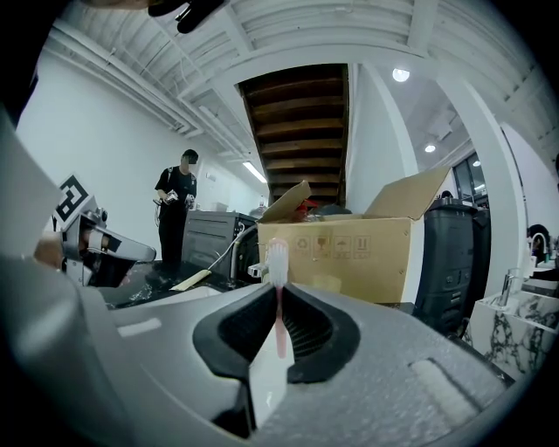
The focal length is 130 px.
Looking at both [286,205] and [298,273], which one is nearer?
[298,273]

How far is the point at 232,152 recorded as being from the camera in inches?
95.60

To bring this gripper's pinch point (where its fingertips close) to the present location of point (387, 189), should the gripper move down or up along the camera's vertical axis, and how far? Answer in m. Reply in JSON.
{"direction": "up", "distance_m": 0.238}

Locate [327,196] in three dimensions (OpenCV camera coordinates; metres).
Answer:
(0.844, -0.413, 2.216)

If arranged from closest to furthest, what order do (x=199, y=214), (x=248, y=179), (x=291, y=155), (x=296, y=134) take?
(x=199, y=214), (x=296, y=134), (x=291, y=155), (x=248, y=179)

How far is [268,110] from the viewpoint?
1.340 m

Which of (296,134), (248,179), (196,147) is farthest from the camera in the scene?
(248,179)

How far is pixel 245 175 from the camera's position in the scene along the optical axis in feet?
11.007

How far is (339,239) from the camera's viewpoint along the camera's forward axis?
363 mm

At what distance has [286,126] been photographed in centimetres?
148.6

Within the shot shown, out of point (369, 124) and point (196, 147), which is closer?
point (369, 124)

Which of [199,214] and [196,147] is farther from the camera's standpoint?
[196,147]

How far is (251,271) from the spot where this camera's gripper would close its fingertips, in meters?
0.222

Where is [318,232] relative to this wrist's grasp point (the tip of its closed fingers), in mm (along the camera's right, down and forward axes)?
(123, -16, 280)

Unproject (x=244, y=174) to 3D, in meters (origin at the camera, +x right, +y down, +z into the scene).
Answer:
(-0.920, -1.225, 3.327)

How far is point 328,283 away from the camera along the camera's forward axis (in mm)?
294

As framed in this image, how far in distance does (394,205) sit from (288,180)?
176.0 centimetres

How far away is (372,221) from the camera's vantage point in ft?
1.075

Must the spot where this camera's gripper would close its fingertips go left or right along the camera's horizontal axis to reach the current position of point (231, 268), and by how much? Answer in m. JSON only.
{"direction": "left", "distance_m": 0.286}

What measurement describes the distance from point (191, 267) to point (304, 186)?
606 millimetres

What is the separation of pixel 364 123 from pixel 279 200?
4.485ft

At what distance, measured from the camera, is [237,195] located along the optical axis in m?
3.210

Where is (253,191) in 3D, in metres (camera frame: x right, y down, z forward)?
(-0.768, -0.849, 3.800)

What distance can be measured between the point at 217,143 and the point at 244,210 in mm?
1813

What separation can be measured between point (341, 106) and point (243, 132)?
163.0 cm

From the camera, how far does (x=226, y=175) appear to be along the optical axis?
2828 mm

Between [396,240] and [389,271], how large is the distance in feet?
0.320
